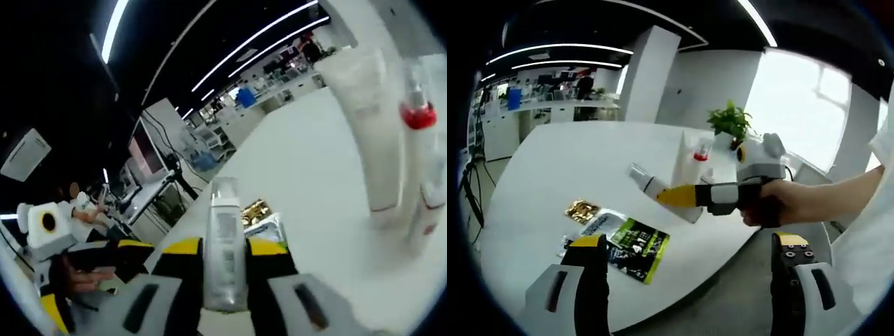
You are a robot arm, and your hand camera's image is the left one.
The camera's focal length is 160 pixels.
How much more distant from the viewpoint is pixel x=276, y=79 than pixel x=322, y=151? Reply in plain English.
It's 389.3 centimetres deeper.
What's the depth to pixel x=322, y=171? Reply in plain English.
Pixel x=322, y=171 sits about 26.8 centimetres away.
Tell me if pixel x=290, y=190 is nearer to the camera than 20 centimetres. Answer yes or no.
no
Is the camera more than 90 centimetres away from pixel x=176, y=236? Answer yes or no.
no
